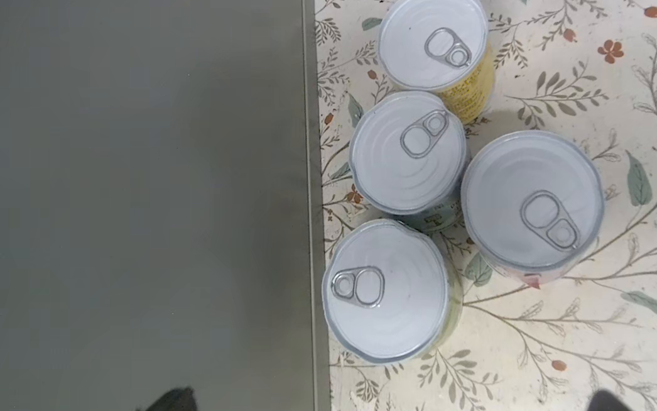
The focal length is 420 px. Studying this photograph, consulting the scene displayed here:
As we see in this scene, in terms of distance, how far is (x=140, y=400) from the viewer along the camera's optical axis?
174mm

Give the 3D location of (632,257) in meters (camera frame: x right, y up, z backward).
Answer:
(0.189, -0.030, -0.240)

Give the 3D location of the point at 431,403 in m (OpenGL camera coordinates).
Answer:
(0.068, -0.118, -0.273)

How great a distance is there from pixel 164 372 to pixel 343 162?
0.651 feet

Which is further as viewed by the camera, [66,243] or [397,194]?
[397,194]

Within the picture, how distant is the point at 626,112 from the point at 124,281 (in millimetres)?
301

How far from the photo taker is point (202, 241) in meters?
0.217

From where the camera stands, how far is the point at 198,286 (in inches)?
8.28

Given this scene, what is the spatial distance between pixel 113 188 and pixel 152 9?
8.5 centimetres

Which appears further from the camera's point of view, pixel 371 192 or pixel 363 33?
pixel 363 33

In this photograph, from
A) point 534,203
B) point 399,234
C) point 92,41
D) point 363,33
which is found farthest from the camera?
point 363,33

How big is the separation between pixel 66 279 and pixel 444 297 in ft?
0.547

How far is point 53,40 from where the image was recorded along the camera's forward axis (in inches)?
6.19

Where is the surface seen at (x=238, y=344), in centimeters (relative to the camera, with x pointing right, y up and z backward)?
(-4.4, -6.6, -23.2)

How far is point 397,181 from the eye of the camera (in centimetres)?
25.4

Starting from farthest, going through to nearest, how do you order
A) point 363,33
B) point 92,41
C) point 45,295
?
point 363,33
point 92,41
point 45,295

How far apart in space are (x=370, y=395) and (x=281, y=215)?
128mm

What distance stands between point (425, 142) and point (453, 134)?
0.057ft

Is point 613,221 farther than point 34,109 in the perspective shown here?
Yes

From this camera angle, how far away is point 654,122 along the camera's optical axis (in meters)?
0.248

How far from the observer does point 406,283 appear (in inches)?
9.34

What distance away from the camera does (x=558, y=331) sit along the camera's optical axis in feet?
0.819

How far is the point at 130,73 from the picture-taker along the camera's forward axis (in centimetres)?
18.8
